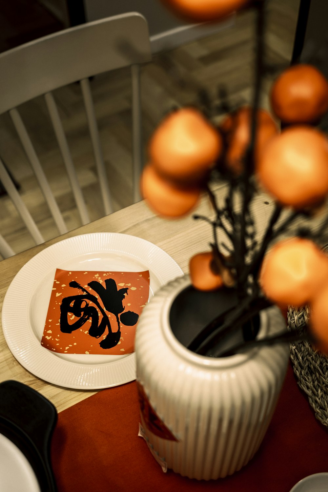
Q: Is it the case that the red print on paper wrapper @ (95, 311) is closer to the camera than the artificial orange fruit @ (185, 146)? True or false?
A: false
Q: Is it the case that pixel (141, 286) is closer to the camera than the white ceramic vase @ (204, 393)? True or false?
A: false
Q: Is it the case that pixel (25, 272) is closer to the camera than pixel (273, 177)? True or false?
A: false
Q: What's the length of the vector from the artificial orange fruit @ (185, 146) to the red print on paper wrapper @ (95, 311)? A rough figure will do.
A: 0.51 m
